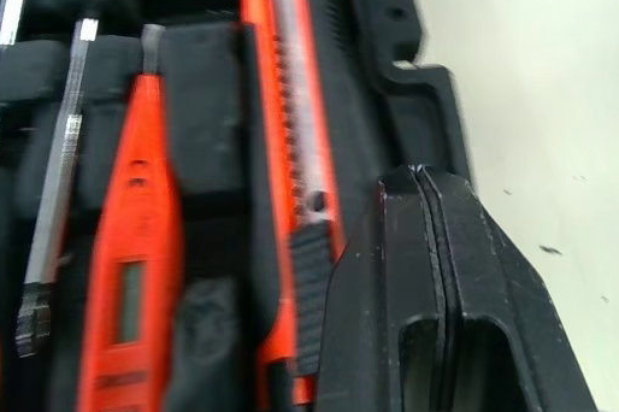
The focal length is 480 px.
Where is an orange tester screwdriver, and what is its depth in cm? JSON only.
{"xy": [135, 277], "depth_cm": 10.2}
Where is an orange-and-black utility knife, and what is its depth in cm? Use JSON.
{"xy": [318, 153], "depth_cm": 11.0}
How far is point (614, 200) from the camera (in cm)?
13.2
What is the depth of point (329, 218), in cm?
10.3
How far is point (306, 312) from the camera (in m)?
0.095
